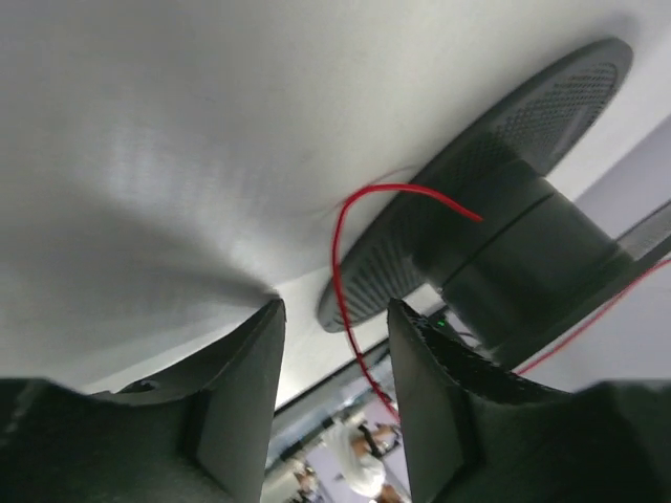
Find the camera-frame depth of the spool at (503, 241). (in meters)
The spool at (503, 241) sits about 0.178 m away.
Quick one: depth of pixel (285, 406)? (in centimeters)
40.0 cm, roughly.
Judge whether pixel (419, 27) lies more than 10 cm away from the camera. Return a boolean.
False
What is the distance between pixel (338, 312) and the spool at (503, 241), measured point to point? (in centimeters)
The distance is about 8.2 cm.
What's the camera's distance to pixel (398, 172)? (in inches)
I'd estimate 4.9 in.
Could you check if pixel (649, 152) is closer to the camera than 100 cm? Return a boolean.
True
